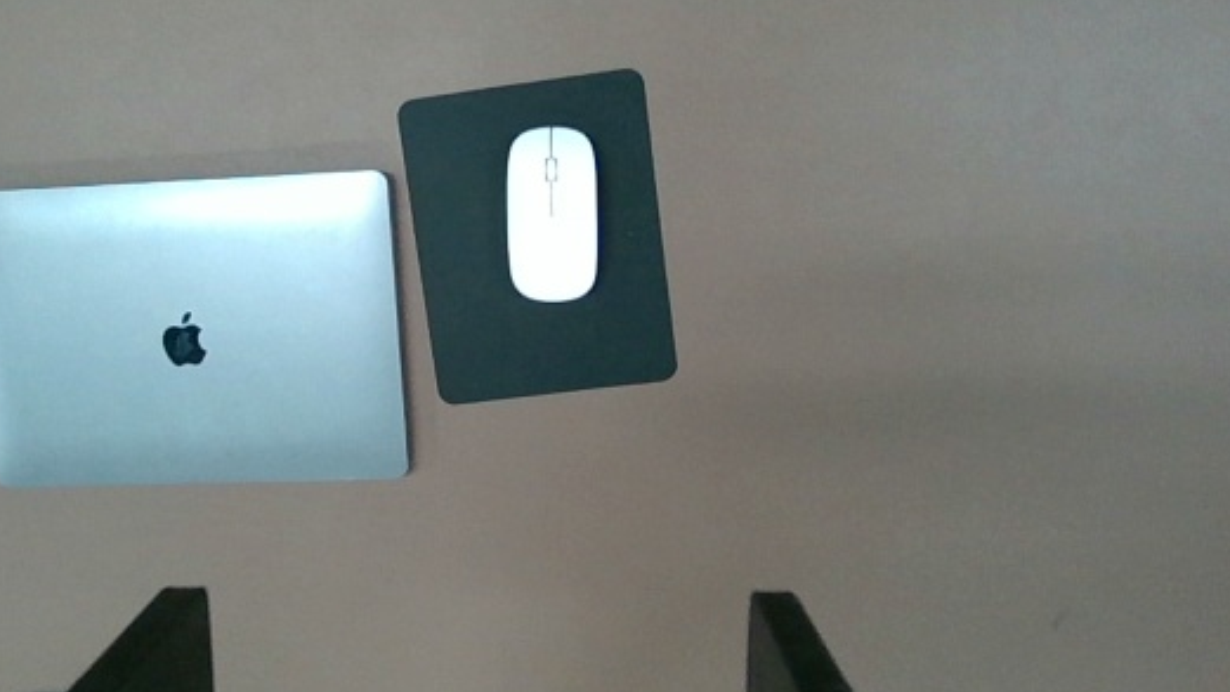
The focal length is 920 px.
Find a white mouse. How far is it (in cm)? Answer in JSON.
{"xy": [553, 164], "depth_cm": 59.2}
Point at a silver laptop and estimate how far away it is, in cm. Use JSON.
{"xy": [180, 331], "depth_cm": 63.0}
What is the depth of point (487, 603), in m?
0.650
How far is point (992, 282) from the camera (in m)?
0.600
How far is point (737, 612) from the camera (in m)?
0.640
